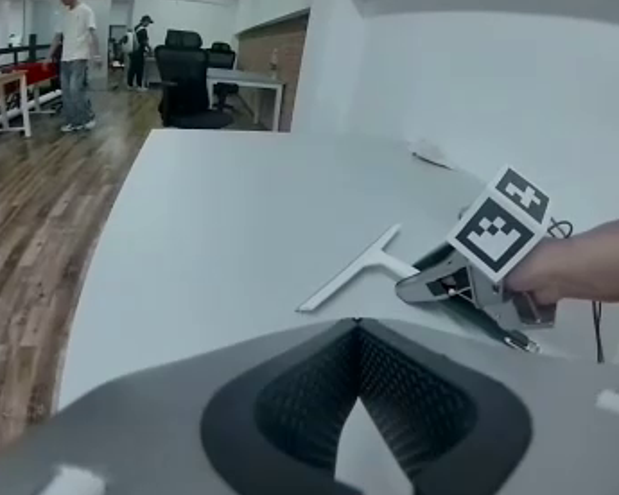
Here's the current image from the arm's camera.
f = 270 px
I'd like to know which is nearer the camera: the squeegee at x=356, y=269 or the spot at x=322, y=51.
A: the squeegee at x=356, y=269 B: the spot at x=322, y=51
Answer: A: the squeegee at x=356, y=269
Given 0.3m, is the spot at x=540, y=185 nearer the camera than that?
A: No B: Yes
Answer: A: No
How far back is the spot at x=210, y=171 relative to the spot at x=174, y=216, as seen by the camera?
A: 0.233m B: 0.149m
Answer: B: 0.149m
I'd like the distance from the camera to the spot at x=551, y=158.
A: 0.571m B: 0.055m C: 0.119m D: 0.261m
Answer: A: 0.571m
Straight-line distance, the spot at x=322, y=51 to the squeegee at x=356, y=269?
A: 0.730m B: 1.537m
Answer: B: 1.537m
